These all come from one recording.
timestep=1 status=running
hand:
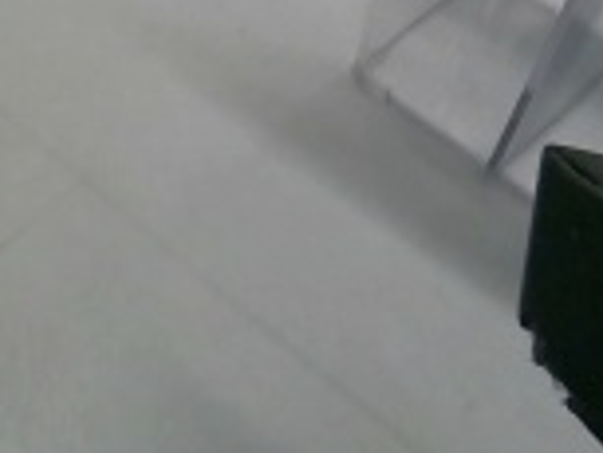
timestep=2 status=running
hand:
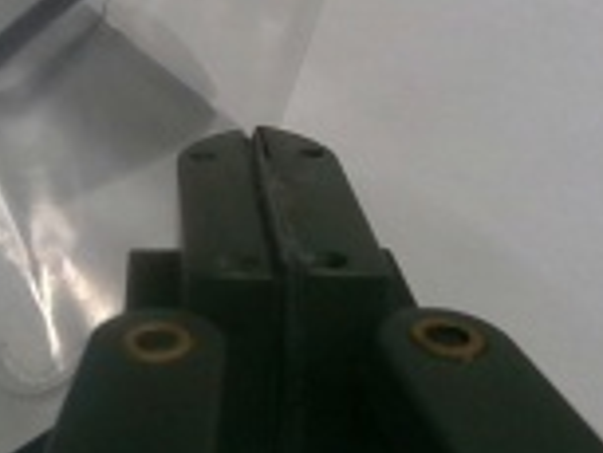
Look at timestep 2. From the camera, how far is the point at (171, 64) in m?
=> ~0.153 metres
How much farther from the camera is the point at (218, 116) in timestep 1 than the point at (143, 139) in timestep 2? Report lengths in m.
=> 0.064 metres
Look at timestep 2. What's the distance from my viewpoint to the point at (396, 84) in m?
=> ~0.160 metres
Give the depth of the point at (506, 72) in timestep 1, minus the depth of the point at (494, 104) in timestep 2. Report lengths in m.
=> 0.061 metres
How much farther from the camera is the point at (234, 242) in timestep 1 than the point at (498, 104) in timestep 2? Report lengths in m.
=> 0.025 metres
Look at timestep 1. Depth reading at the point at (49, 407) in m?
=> ~0.163 metres
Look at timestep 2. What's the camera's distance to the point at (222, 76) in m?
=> ~0.155 metres
